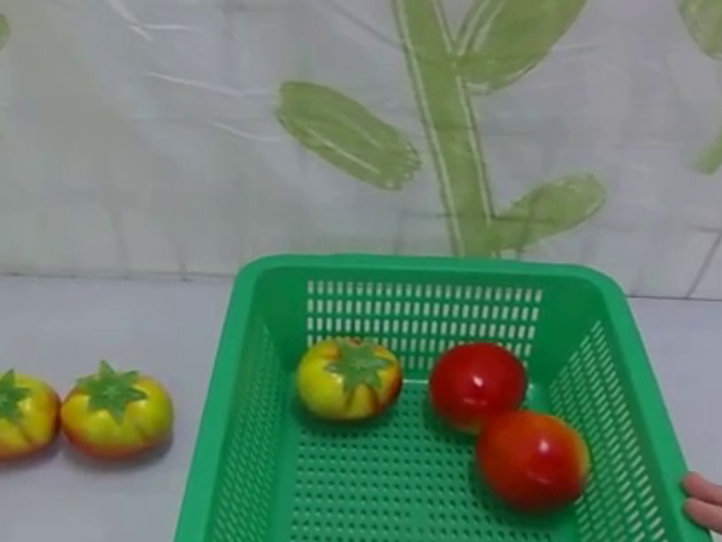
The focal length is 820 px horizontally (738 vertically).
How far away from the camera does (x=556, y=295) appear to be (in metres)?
0.59

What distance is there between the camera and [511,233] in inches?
26.76

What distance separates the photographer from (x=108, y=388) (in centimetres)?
53.0

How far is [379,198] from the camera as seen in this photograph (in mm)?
659

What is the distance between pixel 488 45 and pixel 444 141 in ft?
0.28

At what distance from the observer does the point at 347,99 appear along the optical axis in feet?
1.98

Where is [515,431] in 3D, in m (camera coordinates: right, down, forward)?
(0.096, 0.113, 0.516)

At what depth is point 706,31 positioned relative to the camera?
0.57 meters

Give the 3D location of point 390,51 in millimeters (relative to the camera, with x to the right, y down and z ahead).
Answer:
(19, -165, 577)

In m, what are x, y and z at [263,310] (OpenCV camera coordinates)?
(-0.069, 0.031, 0.575)

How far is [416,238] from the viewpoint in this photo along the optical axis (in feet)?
2.26

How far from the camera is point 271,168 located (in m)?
0.64

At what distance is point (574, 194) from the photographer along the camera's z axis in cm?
65.0

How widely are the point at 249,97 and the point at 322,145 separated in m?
0.07
